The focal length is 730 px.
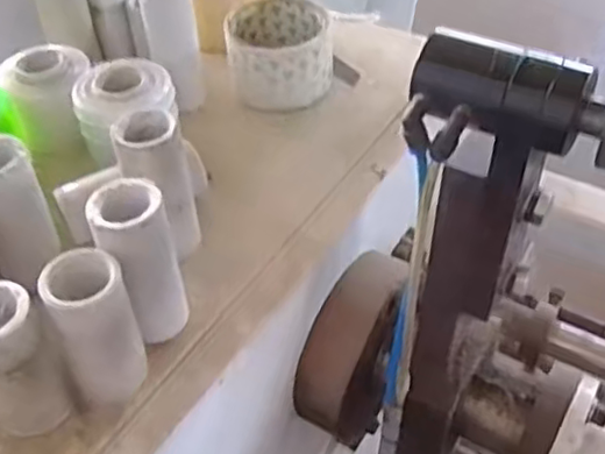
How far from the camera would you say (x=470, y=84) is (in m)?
0.377

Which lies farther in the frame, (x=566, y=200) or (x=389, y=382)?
(x=566, y=200)

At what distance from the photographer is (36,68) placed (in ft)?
1.833

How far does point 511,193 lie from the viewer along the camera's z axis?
0.391 metres

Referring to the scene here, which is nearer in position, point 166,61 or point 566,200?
point 166,61

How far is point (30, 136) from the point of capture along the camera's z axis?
0.572m

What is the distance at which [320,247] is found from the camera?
486 mm

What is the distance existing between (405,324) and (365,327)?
44 millimetres

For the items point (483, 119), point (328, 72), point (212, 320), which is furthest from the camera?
point (328, 72)

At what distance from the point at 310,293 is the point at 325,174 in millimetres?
99

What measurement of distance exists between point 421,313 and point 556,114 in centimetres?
17.4

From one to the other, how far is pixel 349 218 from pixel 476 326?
11.8 centimetres

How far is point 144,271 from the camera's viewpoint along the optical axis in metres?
0.393

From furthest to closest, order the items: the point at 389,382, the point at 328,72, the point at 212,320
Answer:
the point at 328,72, the point at 389,382, the point at 212,320

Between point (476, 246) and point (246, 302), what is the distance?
145 mm

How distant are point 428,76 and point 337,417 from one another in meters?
0.259

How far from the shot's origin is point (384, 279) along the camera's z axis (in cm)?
53.1

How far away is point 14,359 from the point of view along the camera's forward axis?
354mm

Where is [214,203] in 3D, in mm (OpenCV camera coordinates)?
(-64, -17, 532)

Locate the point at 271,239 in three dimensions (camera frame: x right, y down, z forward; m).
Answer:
(-0.021, 0.008, 0.497)

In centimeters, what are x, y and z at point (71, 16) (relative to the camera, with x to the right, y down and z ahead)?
(-19.5, -17.7, 61.1)

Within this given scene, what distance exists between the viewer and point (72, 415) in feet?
1.317
